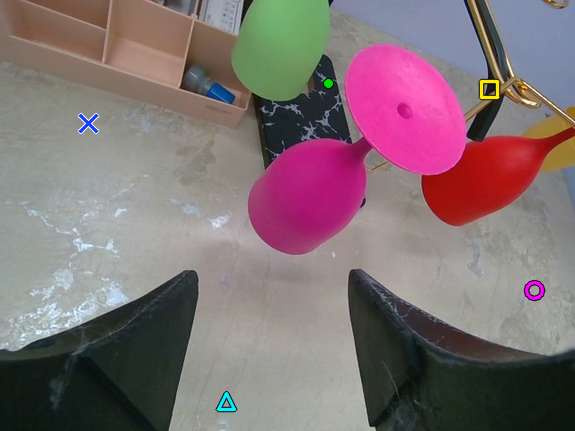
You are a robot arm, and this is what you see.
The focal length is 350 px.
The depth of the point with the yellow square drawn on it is 24.6 centimetres.
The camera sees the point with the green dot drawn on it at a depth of 54.2 centimetres.
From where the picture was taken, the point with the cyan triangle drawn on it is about 35.5 centimetres away.
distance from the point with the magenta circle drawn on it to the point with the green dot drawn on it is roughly 51.4 centimetres
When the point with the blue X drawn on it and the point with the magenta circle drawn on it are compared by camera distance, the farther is the point with the magenta circle drawn on it.
